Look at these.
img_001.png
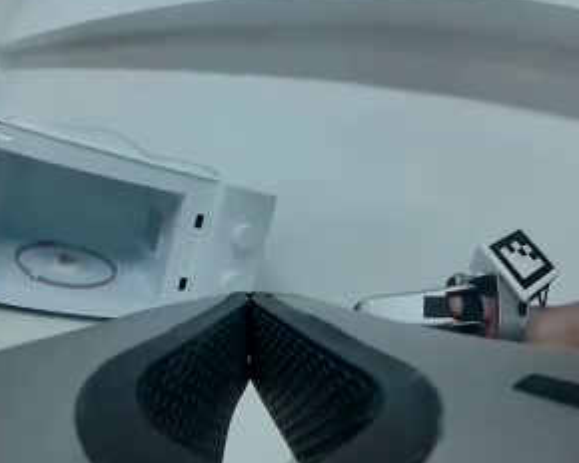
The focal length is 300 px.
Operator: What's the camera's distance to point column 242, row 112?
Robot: 78.8 cm
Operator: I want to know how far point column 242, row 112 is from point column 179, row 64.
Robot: 34.9 cm
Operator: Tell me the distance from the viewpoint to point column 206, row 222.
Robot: 45.0 cm
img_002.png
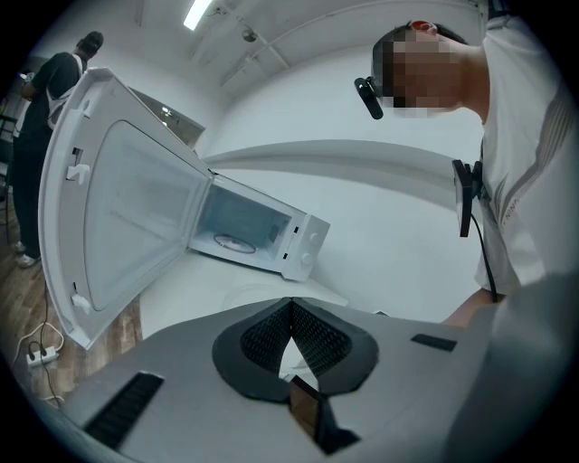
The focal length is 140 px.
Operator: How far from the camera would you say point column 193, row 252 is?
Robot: 38.3 cm
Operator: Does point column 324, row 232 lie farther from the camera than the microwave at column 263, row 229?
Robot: No
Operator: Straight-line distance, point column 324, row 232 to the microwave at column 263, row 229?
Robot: 31.6 cm
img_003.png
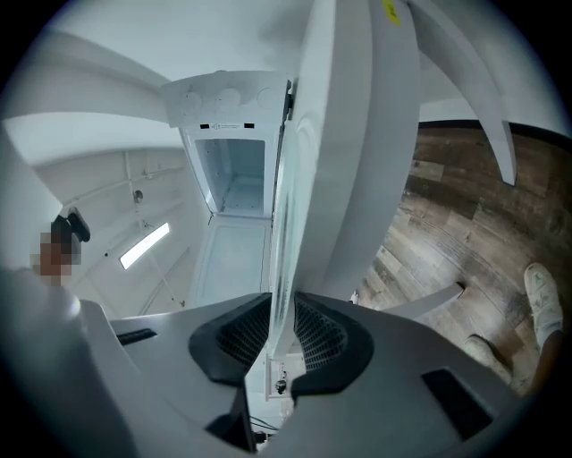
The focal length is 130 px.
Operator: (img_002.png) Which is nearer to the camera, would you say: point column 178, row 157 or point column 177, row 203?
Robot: Point column 178, row 157
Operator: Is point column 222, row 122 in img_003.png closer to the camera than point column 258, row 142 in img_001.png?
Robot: Yes
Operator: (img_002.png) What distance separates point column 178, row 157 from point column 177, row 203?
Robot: 10.5 cm
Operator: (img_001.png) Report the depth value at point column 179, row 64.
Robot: 87.2 cm
